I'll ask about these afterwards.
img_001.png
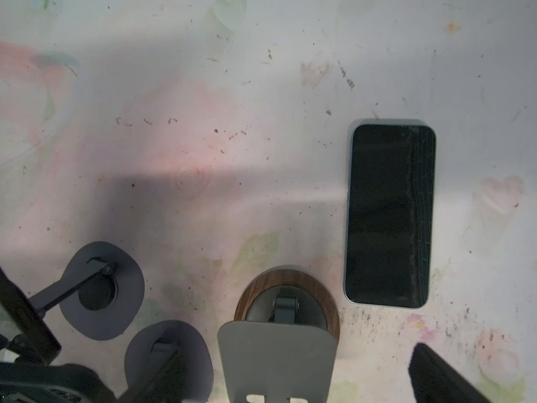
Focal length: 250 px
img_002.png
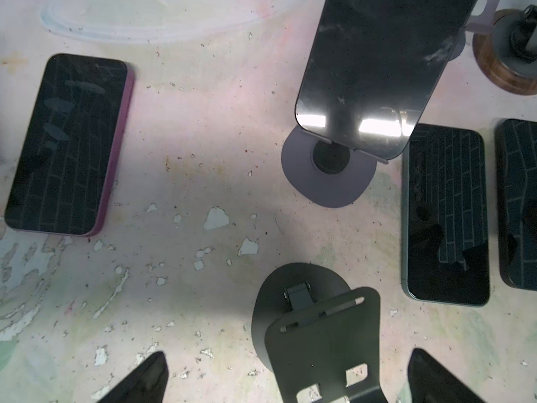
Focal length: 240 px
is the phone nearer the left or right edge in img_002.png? left
